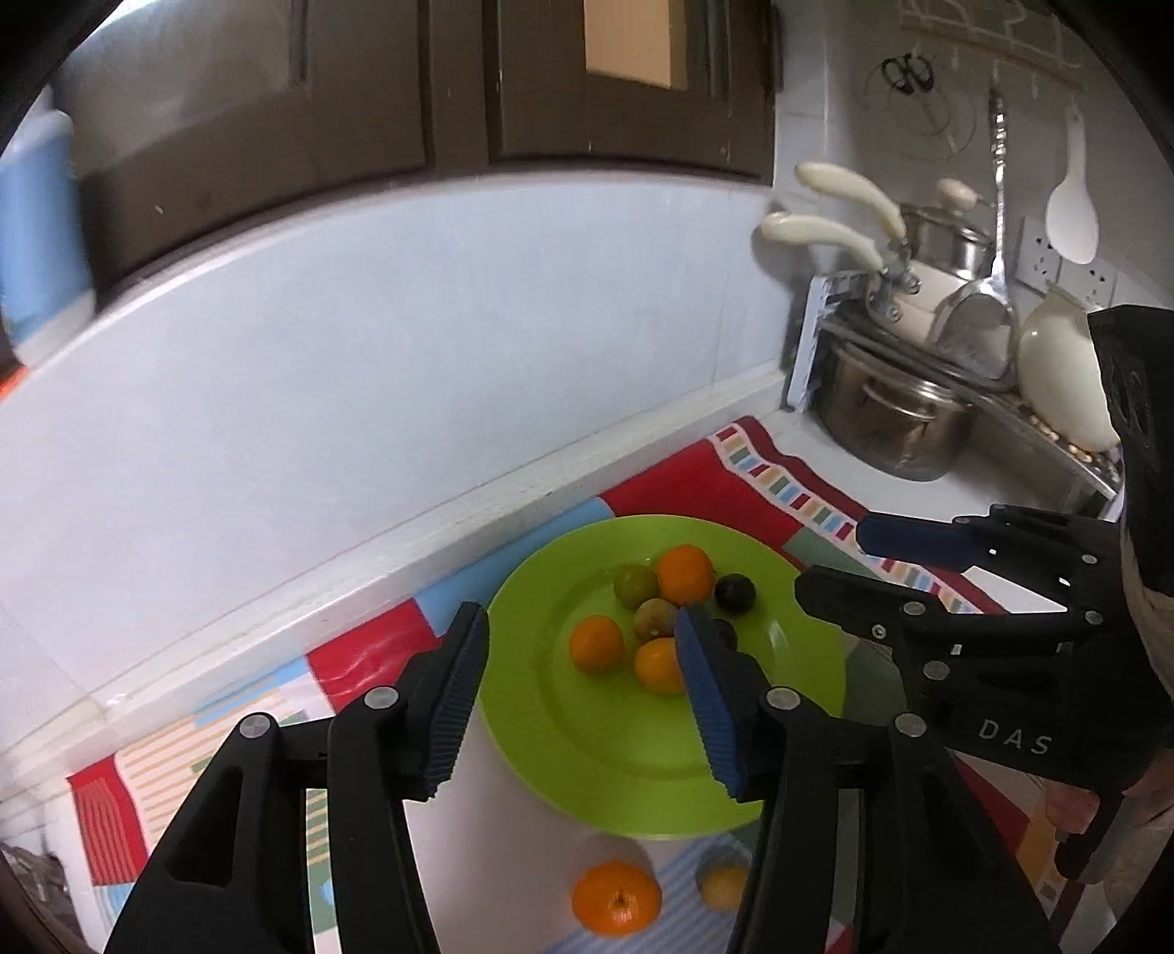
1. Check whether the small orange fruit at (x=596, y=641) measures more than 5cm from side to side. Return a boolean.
false
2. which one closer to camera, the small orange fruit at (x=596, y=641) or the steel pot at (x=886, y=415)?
the small orange fruit
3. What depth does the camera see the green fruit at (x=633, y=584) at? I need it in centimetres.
27.1cm
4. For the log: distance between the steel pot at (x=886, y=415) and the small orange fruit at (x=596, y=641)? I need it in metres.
0.351m
